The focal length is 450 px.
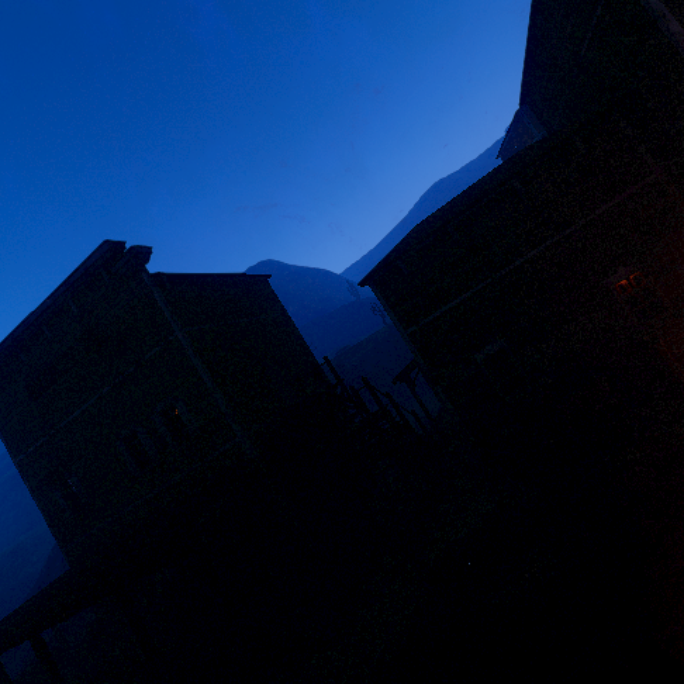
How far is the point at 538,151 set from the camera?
12635 millimetres

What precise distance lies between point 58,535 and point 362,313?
59359 mm

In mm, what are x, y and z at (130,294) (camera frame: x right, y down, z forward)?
(-7225, -1623, 15117)

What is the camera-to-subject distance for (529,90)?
18.8 metres

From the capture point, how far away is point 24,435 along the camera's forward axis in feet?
58.0

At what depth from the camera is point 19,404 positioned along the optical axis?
1755 centimetres

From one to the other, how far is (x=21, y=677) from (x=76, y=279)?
14899mm

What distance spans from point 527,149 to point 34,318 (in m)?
17.8

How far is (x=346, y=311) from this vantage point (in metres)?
73.9

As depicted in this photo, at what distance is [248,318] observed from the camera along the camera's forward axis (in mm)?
18702

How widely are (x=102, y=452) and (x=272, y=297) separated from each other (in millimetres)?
9752

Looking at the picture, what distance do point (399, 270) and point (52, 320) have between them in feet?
41.8

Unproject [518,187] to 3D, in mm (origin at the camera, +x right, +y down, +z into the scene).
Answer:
(4913, -4342, 12591)

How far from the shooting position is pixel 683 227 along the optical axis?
11.6m

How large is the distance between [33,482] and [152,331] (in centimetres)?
882

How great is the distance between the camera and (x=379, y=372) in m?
40.3

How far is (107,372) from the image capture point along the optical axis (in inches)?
625

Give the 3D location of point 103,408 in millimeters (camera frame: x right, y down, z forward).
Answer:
(-8631, 2378, 16140)
